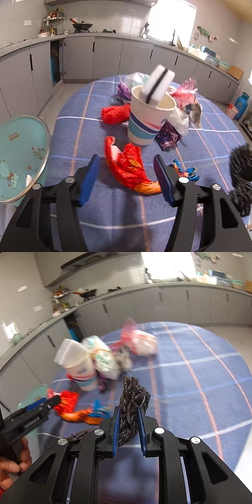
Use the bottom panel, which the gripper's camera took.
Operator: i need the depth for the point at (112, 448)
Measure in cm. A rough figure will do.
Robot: Estimated at 6 cm.
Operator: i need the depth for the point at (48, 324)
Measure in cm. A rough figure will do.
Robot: Estimated at 93 cm.
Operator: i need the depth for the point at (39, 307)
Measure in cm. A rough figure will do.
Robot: Estimated at 129 cm.
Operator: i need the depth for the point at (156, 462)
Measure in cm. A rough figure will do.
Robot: Estimated at 13 cm.
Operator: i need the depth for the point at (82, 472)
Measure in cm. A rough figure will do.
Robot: Estimated at 4 cm.
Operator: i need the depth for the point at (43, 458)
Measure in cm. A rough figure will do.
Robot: Estimated at 5 cm.
